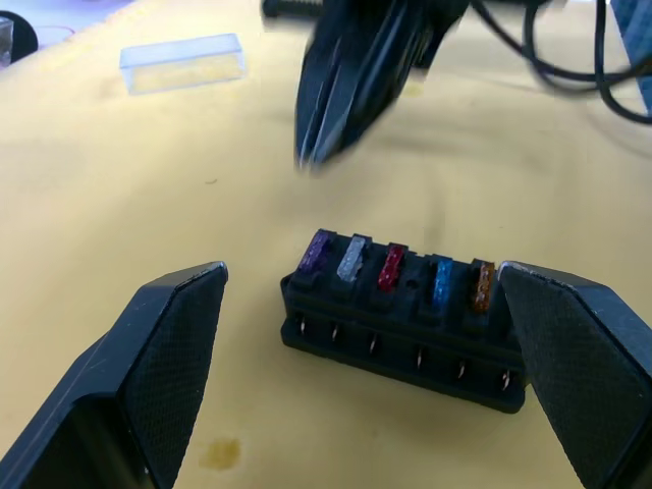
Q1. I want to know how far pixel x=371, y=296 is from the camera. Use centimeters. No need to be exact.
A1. approx. 15 cm

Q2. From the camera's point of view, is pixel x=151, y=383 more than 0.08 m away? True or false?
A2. false

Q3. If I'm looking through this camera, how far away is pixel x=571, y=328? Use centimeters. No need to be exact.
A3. approx. 7 cm

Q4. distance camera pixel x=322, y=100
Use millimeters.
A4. approx. 140 mm

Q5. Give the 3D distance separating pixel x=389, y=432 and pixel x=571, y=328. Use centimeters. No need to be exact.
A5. approx. 9 cm

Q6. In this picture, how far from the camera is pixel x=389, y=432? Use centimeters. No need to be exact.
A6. approx. 15 cm

